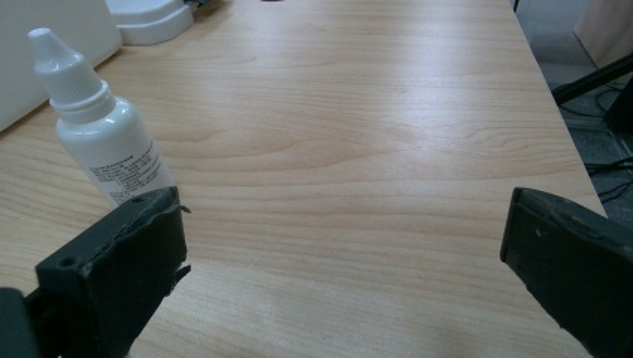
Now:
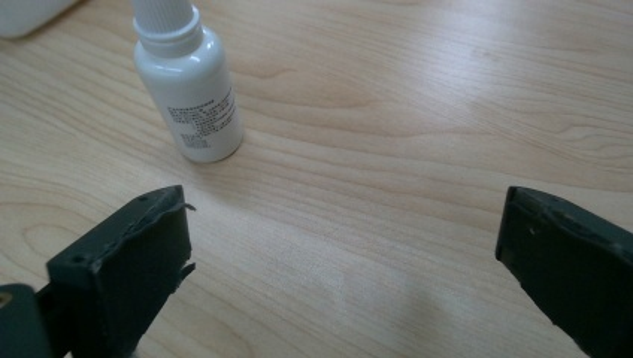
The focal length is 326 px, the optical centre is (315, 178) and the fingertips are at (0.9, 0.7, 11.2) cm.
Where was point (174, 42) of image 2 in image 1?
[86, 108]
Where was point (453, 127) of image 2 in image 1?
[370, 150]
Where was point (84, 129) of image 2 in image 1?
[28, 211]
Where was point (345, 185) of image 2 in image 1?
[272, 216]
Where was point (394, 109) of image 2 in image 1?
[316, 145]
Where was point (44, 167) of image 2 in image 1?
out of view
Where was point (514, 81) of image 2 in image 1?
[420, 105]
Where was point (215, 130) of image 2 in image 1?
[141, 184]
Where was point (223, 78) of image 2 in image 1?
[140, 135]
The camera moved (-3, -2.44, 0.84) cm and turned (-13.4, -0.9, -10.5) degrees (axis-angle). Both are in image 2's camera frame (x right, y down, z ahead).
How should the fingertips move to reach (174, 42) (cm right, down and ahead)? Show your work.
Same point in image 1: (86, 108)
Lens distortion: small
Without the rotation = (86, 108) rotated by (13.4, 0.9, 10.5) degrees = (97, -22)
Shift in x = 97 − 174 = -77 px
Pixels from centre = 97 − 315 = -218 px
Depth = (focal length × move right − pixels from centre × move ahead) / shift = (326 × (-3) − (-218) × 0.84) / (-77) = (-978 − (-183.12)) / (-77) = -794.88 / (-77) = 10.3 cm
Right of the camera = (x − centre x) × depth / focal length = (174 − 315) × 10.3 / 326 = -4.5 cm
Down from the camera = (y − centre y) × depth / focal length = (42 − 178) × 10.3 / 326 = -4.3 cm
From the fingertips = (right, down, depth) − fingertips = (-4.5, -4.3, 10.3) − (0.9, 0.7, 11.2) = (-5.4, -5.0, -0.9) cm
Would closing now pinch that exact spot? no
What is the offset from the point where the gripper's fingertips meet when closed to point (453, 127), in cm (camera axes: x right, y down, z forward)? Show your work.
Same point in image 1: (370, 150)
Lens distortion: small
Without the rotation = (370, 150) rotated by (13.4, 0.9, 10.5) degrees = (390, 82)
Shift in x = 390 − 453 = -63 px
Pixels from centre = 390 − 315 = 75 px
Depth = (focal length × move right − pixels from centre × move ahead) / shift = (326 × (-3) − 75 × 0.84) / (-63) = (-978 − 63) / (-63) = -1041 / (-63) = 16.5 cm
Right of the camera = (x − centre x) × depth / focal length = (453 − 315) × 16.5 / 326 = 7.0 cm
Down from the camera = (y − centre y) × depth / focal length = (127 − 178) × 16.5 / 326 = -2.6 cm
From the fingertips = (right, down, depth) − fingertips = (7.0, -2.6, 16.5) − (0.9, 0.7, 11.2) = (6.1, -3.3, 5.3) cm
Would closing now pinch that exact spot? no
